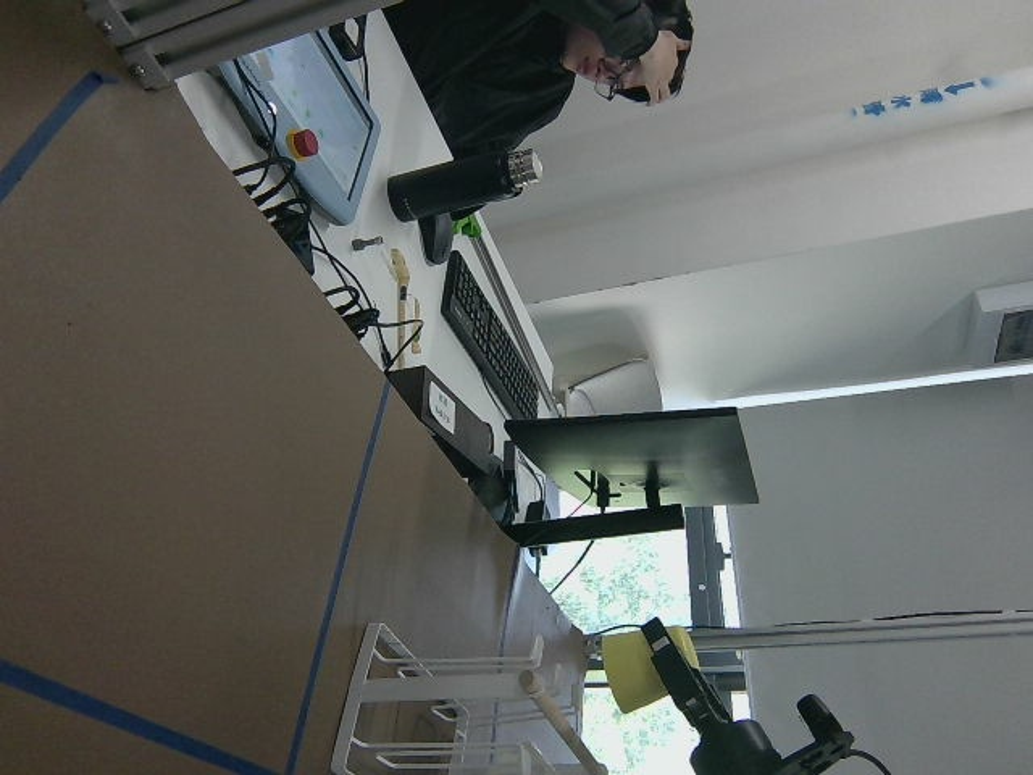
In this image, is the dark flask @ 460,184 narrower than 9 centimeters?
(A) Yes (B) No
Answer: (A) Yes
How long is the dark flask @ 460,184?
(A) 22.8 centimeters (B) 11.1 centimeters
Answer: (A) 22.8 centimeters
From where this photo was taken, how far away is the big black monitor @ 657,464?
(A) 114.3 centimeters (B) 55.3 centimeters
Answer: (A) 114.3 centimeters
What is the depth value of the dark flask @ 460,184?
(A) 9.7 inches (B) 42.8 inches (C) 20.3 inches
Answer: (B) 42.8 inches
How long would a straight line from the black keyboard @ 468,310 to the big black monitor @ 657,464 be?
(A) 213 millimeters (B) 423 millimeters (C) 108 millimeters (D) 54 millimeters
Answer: (B) 423 millimeters
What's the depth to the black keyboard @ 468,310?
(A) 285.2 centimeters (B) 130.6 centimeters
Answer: (B) 130.6 centimeters
